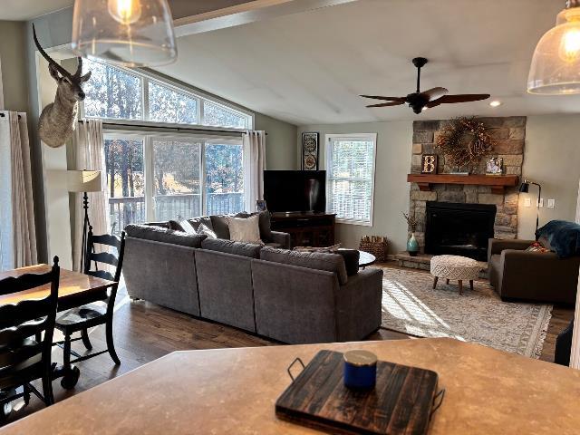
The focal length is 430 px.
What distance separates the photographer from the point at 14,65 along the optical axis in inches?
179

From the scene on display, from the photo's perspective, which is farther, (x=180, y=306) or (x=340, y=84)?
(x=340, y=84)

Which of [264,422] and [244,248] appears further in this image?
[244,248]

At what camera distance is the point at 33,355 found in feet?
7.98

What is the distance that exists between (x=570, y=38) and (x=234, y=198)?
6473mm

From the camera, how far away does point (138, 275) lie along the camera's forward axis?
4801 mm

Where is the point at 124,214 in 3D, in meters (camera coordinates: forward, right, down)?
(5.94, -2.29, -0.04)

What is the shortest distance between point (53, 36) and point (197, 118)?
2.72m

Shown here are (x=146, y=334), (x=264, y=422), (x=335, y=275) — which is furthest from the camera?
(x=146, y=334)

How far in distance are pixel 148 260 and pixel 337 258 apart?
7.42ft

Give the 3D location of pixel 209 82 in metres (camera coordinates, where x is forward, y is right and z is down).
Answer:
(6.37, -1.19, -2.01)

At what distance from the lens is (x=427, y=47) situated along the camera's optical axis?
4234mm

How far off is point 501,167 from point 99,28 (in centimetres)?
637

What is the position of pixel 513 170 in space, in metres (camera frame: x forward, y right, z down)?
(6.30, 3.28, -0.68)

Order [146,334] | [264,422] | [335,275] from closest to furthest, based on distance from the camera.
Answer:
[264,422] → [335,275] → [146,334]

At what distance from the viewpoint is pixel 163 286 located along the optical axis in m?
4.60

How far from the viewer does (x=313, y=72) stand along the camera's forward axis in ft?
18.0

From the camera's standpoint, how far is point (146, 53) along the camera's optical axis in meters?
1.24

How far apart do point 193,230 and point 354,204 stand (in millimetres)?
3435

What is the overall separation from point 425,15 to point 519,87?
2.07 meters

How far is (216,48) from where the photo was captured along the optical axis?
17.0 feet

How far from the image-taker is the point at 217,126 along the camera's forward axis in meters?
7.07

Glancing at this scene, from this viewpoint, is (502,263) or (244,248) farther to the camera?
(502,263)
